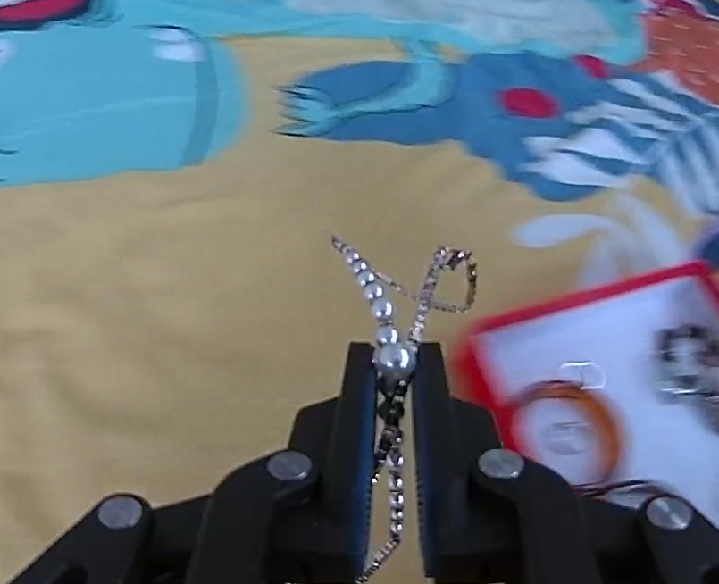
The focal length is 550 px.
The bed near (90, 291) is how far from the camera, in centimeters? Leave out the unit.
31.8
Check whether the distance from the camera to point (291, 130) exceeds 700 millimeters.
nope
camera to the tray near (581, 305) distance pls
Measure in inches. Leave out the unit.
12.8
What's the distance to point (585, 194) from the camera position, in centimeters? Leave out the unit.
42.4
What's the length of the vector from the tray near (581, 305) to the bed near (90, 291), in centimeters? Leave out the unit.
30.9
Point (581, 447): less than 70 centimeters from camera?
yep
